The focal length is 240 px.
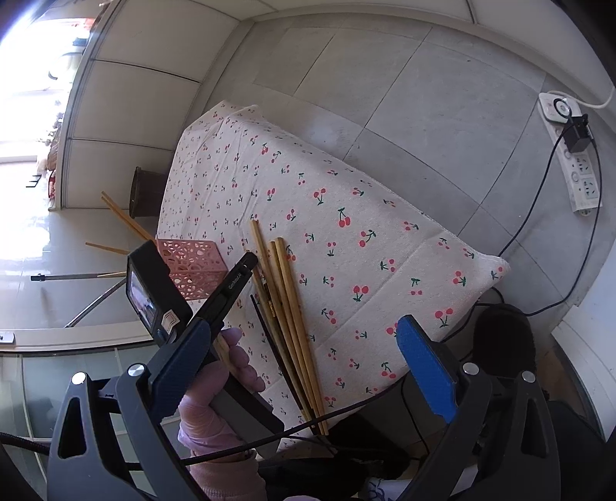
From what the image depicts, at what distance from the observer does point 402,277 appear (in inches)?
6.85

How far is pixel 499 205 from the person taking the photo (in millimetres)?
296

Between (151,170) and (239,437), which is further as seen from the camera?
(151,170)

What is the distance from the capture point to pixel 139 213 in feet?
3.058

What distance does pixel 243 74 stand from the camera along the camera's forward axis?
0.797 m

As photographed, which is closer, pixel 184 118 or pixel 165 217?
pixel 165 217

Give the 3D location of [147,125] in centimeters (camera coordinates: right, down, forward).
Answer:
(-79.2, -65.2, 87.5)

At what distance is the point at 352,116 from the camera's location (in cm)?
48.3

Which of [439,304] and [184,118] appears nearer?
[439,304]

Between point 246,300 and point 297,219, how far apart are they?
13.9 cm

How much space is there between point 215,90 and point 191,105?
148 millimetres

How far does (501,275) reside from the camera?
134mm

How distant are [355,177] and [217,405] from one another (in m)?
0.248

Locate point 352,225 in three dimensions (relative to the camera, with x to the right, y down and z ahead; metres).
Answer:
(0.042, -0.025, 0.202)

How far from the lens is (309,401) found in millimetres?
234

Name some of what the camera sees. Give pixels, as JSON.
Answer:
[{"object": "power strip", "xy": [574, 158]}]

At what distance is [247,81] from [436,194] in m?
0.872

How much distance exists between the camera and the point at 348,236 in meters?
0.206
